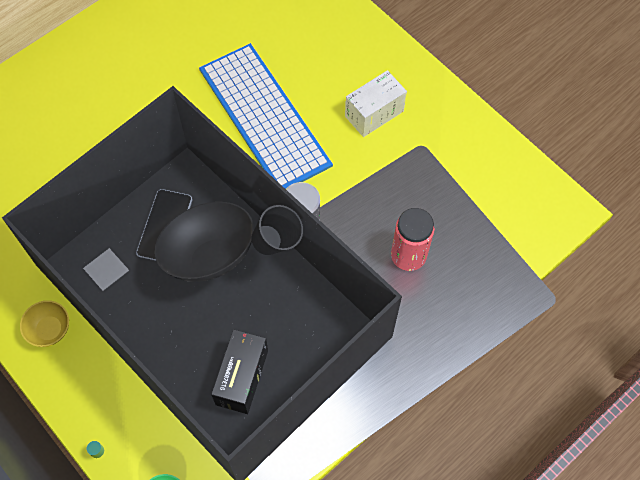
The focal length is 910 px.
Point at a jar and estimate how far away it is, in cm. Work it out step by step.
Pixel: (412, 239)
Endpoints: (394, 235), (430, 242)
Size in pixels = sqrt((430 - 394)**2 + (242 - 235)**2) = 37 px
True size ~ 6.9 cm
Distance = focal length * true size / size in pixels = 910 * 6.9 / 37 = 169.7 cm
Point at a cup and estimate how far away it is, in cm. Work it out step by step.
Pixel: (277, 230)
Endpoints: (267, 254), (290, 208)
Size in pixels = sqrt((290 - 267)**2 + (254 - 208)**2) = 51 px
True size ~ 9.2 cm
Distance = focal length * true size / size in pixels = 910 * 9.2 / 51 = 164.2 cm
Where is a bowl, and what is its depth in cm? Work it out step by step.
Pixel: (44, 323)
Endpoints: (27, 341), (61, 306)
Size in pixels = sqrt((61 - 27)**2 + (341 - 306)**2) = 49 px
True size ~ 9.1 cm
Distance = focal length * true size / size in pixels = 910 * 9.1 / 49 = 169.0 cm
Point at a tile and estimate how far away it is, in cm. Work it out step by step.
Pixel: (106, 269)
Endpoints: (93, 279), (118, 259)
Size in pixels = sqrt((118 - 93)**2 + (279 - 259)**2) = 32 px
True size ~ 6.2 cm
Distance = focal length * true size / size in pixels = 910 * 6.2 / 32 = 176.3 cm
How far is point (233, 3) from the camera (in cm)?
209.1
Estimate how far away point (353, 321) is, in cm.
176.7
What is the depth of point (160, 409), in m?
1.70
